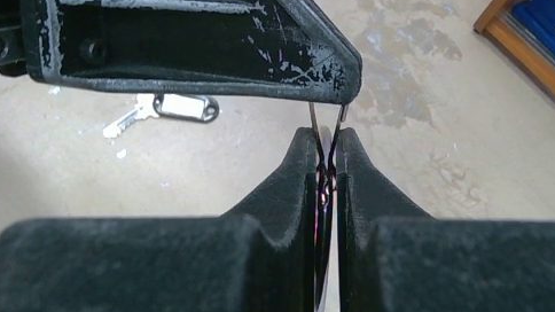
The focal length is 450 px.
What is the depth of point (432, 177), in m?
0.36
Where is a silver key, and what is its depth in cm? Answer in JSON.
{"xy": [143, 109], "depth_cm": 33.5}
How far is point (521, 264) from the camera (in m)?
0.03
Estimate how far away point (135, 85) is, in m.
0.12
